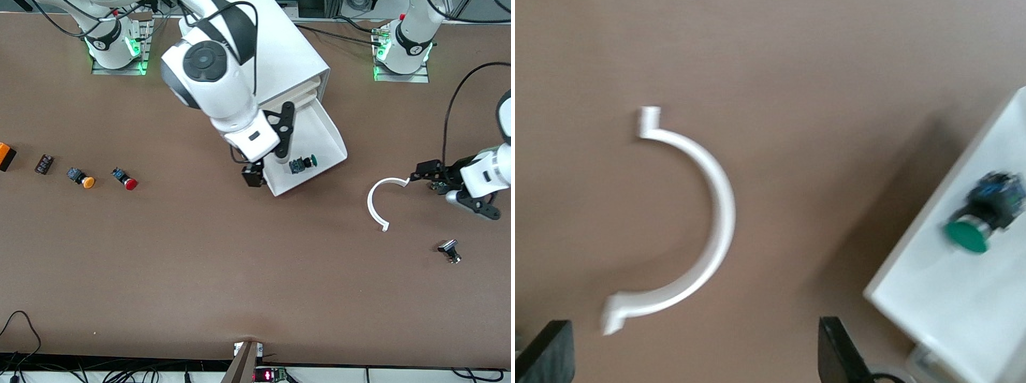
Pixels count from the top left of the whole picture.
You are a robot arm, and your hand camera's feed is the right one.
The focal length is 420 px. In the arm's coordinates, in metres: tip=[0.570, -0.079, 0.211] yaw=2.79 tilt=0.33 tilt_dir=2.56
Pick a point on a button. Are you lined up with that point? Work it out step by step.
Button: at (975, 223)
Going straight down, the gripper lands at: (636, 206)
Error right in the picture ≈ 0.284 m
Error up in the picture ≈ -0.020 m
Picture right, in the arm's axes = (cos(yaw), sin(yaw)) = (cos(2.79), sin(2.79)) = (-0.939, 0.344)
Picture up, in the arm's axes = (-sin(yaw), cos(yaw)) = (-0.344, -0.939)
Move = error right * picture right + error up * picture up = 0.284 * (-0.939, 0.344) + (-0.020) * (-0.344, -0.939) = (-0.260, 0.116) m
New position = tip + move = (0.570, -0.079) + (-0.260, 0.116) = (0.310, 0.037) m
Length of the move = sqrt((-0.260)^2 + 0.116^2) = 0.285 m
Lined up (within 0.02 m)? 0.285 >= 0.02, so no
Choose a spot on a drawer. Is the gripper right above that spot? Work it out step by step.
Drawer: at (978, 304)
Going straight down, the gripper lands at: (636, 206)
Error right in the picture ≈ 0.331 m
Error up in the picture ≈ -0.119 m
Picture right, in the arm's axes = (cos(yaw), sin(yaw)) = (cos(2.79), sin(2.79)) = (-0.939, 0.344)
Picture up, in the arm's axes = (-sin(yaw), cos(yaw)) = (-0.344, -0.939)
Move = error right * picture right + error up * picture up = 0.331 * (-0.939, 0.344) + (-0.119) * (-0.344, -0.939) = (-0.270, 0.226) m
New position = tip + move = (0.570, -0.079) + (-0.270, 0.226) = (0.300, 0.147) m
Length of the move = sqrt((-0.270)^2 + 0.226^2) = 0.352 m
Lined up (within 0.02 m)? 0.352 >= 0.02, so no
